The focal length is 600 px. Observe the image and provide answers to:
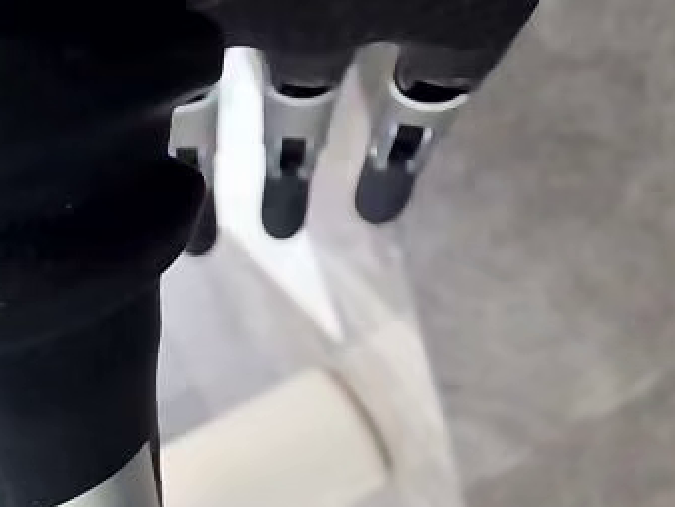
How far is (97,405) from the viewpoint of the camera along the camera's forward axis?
0.06m

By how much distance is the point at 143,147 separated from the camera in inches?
2.32

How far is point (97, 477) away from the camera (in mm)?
64

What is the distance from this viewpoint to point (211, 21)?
66mm

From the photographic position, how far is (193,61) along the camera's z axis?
0.199 feet

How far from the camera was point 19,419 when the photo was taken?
0.185 feet

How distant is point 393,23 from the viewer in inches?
3.65

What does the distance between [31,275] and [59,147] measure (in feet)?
0.04

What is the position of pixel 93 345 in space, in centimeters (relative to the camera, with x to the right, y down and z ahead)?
(-2.5, 0.9, 5.9)

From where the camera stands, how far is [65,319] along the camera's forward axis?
55mm

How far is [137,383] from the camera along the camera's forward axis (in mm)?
67

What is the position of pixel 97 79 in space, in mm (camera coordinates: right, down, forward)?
(-21, -15, 51)

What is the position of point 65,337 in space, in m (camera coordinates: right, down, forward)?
(-0.027, 0.008, 0.056)
